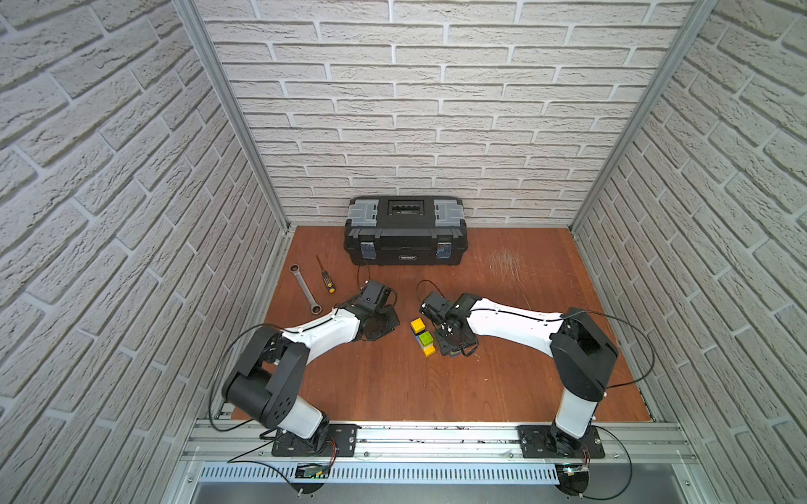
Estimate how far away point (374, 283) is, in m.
0.74
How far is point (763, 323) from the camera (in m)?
0.59
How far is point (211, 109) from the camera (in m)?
0.82
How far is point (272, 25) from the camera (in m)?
0.75
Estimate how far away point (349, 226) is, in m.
0.98
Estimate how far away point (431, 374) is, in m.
0.86
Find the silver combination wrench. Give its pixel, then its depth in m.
(295, 269), 1.082 m
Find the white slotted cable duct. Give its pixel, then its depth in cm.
(259, 473), 71.4 cm
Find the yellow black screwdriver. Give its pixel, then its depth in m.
(331, 288), 1.020 m
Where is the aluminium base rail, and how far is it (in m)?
(378, 444), 0.771 m
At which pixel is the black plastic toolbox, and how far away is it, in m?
(380, 230), 0.970 m
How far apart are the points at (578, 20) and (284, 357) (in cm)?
97.7
